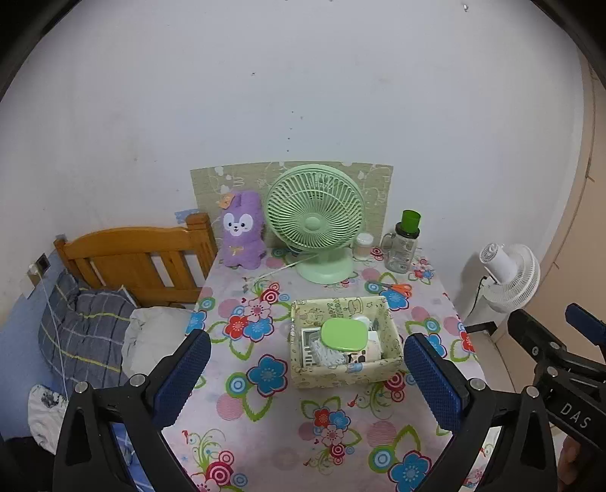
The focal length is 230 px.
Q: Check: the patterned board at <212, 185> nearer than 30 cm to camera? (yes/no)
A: No
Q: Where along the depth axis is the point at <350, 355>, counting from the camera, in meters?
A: 0.430 m or so.
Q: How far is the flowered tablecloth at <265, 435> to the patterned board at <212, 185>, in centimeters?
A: My estimate is 65.2 cm.
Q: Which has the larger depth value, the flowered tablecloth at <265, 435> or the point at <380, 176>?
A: The point at <380, 176> sits farther back.
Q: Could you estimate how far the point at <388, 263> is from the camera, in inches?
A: About 26.4 in from the camera.
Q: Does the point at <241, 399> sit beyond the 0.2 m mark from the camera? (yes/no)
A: Yes
